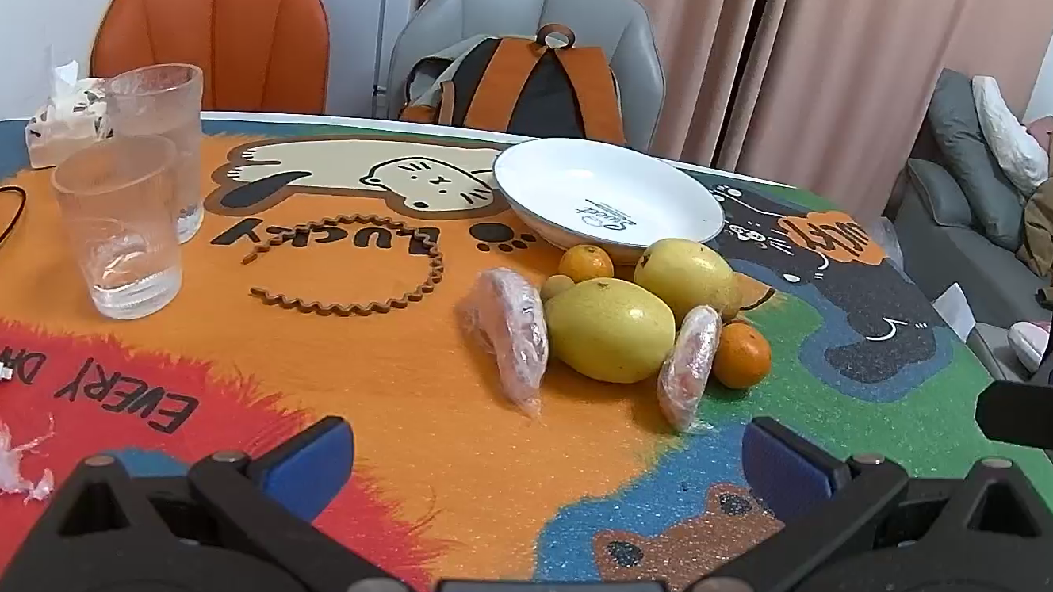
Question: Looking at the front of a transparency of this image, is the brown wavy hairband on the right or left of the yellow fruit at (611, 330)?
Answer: left

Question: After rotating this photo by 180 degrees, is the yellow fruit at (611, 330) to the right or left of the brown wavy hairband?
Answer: left

